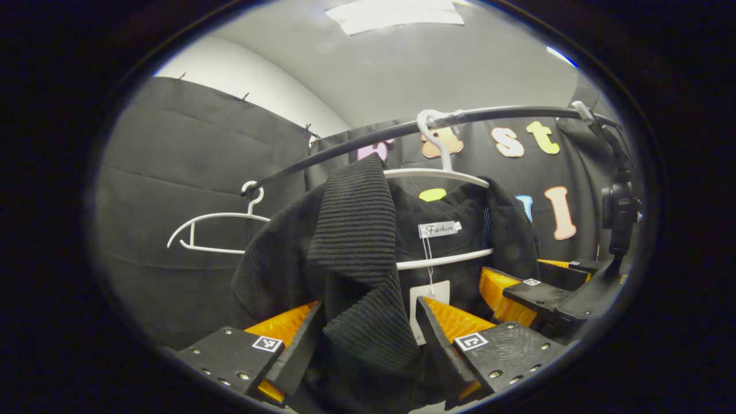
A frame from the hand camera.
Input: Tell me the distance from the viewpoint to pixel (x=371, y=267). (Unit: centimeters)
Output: 9.1 centimeters, roughly.
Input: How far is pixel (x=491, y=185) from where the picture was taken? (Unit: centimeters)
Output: The depth is 18.3 centimeters.
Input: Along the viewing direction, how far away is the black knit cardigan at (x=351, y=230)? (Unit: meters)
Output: It's roughly 0.103 meters from the lens.
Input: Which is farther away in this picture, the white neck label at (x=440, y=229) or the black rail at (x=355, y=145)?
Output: Looks like the black rail.
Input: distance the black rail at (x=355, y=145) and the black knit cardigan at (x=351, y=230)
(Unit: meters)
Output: 0.195 meters
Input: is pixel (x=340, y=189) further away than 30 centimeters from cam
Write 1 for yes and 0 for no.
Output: 0
